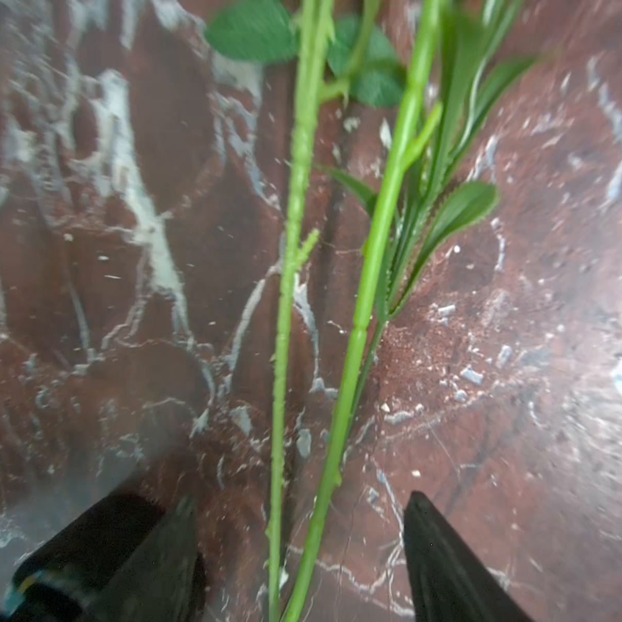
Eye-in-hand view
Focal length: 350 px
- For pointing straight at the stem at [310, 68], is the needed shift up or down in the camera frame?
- up
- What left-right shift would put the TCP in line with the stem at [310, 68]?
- right: 0.3 cm
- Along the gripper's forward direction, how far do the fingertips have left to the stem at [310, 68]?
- 6.9 cm
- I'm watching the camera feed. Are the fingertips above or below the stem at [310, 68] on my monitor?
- below
